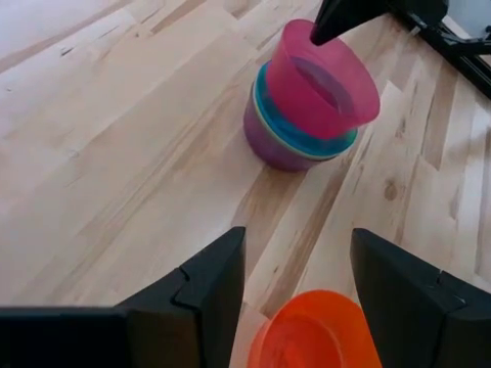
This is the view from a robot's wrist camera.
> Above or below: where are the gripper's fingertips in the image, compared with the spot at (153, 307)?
The gripper's fingertips appear above the spot at (153, 307) in the image.
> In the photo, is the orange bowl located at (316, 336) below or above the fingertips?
The orange bowl located at (316, 336) appears below the fingertips in the photo.
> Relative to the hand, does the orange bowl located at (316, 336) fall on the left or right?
Right, no doubt.
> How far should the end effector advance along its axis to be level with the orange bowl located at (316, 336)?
Approx. 14.0 centimeters.
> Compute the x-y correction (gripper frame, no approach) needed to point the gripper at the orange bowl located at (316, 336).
Go 2.8 centimeters right and 17.6 centimeters down.
